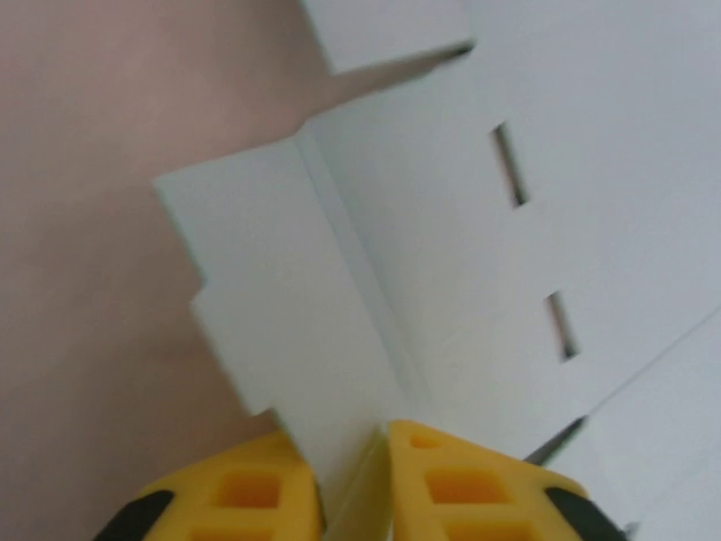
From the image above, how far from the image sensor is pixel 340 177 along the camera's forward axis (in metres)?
0.087

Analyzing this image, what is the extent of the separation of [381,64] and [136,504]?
0.288ft

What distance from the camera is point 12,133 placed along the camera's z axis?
69 millimetres

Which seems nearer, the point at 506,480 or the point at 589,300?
the point at 506,480

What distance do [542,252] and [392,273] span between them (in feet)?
0.139

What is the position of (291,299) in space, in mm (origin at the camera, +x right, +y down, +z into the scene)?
(-12, 5, 77)

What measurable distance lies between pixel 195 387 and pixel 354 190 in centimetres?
4.8

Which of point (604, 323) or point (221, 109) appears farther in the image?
point (604, 323)

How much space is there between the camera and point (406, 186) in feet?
0.310

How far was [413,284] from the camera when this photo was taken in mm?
97

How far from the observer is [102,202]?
0.244ft

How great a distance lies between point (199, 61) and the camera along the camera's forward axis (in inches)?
3.13

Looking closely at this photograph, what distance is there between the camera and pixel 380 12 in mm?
92

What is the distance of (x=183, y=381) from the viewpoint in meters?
0.081

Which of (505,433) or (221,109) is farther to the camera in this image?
(505,433)

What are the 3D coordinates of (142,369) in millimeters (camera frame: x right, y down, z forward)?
(-38, 17, 78)

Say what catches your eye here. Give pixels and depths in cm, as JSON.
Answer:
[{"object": "paper box", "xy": [452, 214], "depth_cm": 10.0}, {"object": "counter", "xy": [84, 225], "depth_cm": 7.3}]

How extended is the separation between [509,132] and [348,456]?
79 millimetres
